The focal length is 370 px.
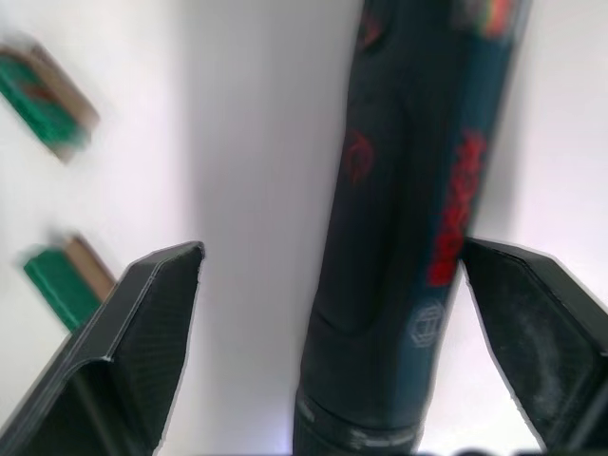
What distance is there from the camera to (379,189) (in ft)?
0.293

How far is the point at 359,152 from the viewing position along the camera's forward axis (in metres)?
0.092

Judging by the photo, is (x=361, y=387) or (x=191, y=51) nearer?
(x=361, y=387)

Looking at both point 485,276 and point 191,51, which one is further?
point 191,51

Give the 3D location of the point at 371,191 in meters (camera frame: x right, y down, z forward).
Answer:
(0.017, -0.008, 0.091)

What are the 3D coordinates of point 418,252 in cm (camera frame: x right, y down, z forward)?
(2.7, 0.7, 8.7)

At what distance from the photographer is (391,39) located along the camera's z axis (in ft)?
0.271

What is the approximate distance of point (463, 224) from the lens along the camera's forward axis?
8.7cm

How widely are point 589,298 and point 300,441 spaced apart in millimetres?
90

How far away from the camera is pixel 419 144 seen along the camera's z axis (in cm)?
8.3

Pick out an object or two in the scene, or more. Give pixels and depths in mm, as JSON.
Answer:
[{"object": "screwdriver", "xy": [419, 190], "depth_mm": 86}]

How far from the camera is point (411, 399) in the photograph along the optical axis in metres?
0.098

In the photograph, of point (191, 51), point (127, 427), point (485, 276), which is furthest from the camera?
point (191, 51)

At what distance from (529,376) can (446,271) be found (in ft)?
0.089

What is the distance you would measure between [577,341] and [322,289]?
6.2 centimetres

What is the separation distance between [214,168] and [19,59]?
85 mm

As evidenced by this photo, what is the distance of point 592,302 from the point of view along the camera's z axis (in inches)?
2.55

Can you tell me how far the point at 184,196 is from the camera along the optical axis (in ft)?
0.488
